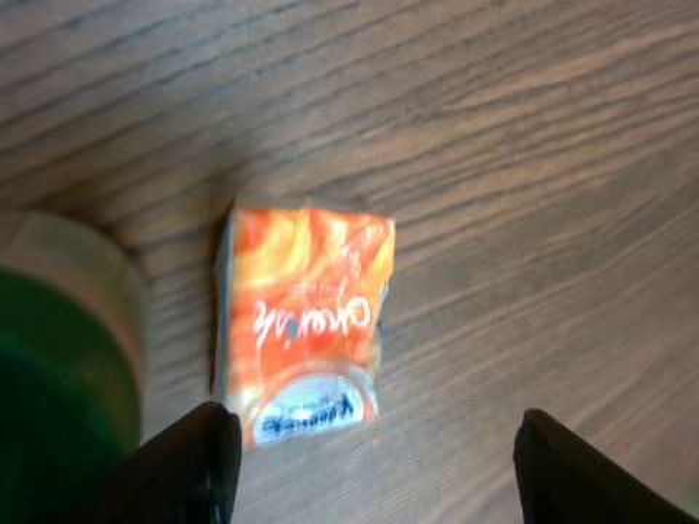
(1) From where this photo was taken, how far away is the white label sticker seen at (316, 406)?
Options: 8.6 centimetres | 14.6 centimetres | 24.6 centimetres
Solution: 14.6 centimetres
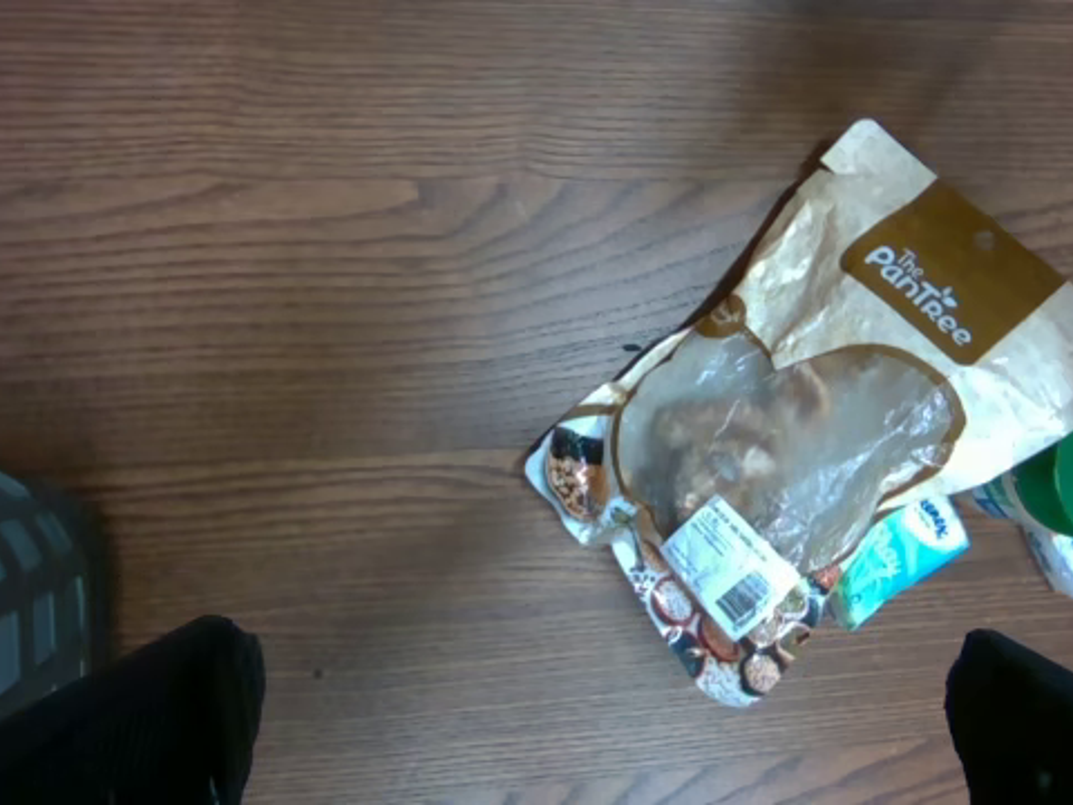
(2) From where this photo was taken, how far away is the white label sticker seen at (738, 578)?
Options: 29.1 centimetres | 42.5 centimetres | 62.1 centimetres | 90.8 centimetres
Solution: 29.1 centimetres
